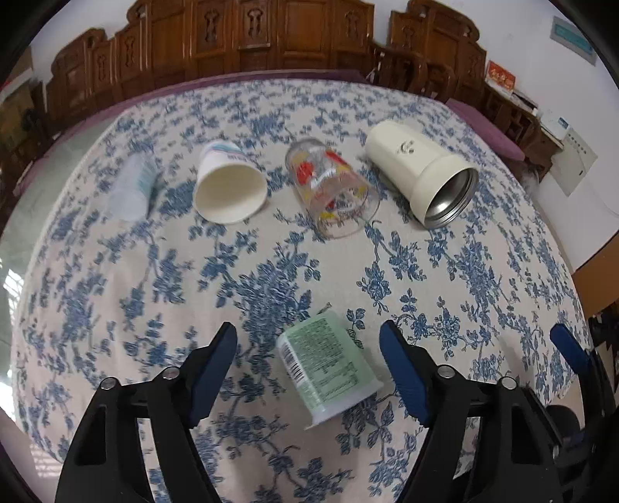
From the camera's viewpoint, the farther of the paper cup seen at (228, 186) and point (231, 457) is the paper cup seen at (228, 186).
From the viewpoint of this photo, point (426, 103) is 20.5 inches away.
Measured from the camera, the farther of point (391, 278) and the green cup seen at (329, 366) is point (391, 278).
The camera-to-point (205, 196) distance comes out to 7.9 inches.
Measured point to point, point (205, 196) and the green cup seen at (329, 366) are 7.0 inches apart.
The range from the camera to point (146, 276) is 7.8 inches.
